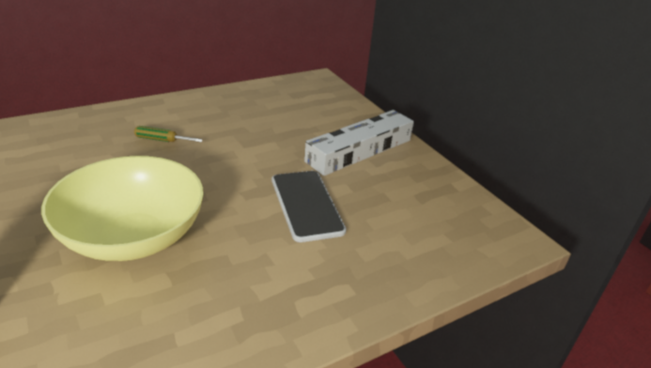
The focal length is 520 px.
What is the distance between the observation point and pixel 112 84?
8.391 ft

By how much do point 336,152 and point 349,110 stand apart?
209 millimetres

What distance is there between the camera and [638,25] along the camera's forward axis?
63.3 cm

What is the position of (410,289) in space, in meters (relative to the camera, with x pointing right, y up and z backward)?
(0.098, -0.121, -0.591)

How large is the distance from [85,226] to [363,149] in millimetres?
399

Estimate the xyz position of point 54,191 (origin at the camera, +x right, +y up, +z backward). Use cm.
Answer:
(-31.3, -0.8, -60.5)

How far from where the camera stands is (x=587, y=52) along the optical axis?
699 mm

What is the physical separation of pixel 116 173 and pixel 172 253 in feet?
0.461

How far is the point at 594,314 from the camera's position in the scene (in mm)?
1534

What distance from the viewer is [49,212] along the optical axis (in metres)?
0.586

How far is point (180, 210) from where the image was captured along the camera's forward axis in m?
0.654

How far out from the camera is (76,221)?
622 mm

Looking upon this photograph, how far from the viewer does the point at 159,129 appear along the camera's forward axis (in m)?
0.810

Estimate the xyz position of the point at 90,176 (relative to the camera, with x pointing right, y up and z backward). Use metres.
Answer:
(-0.292, 0.010, -0.651)

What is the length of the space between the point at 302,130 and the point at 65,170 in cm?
36.1

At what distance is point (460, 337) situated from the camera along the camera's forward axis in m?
1.100

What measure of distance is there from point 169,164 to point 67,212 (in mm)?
131

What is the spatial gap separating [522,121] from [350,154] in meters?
0.285
